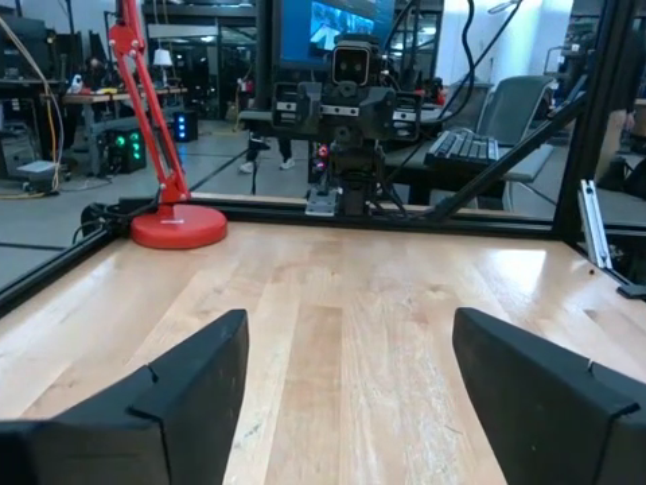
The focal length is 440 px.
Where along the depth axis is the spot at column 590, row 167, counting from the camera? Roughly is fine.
around 705 millimetres
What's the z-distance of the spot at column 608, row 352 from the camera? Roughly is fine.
around 436 millimetres
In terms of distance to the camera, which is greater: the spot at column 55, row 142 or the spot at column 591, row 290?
the spot at column 55, row 142
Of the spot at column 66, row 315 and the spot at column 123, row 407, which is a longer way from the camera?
the spot at column 66, row 315
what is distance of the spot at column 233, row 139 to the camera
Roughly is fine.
around 5615 millimetres
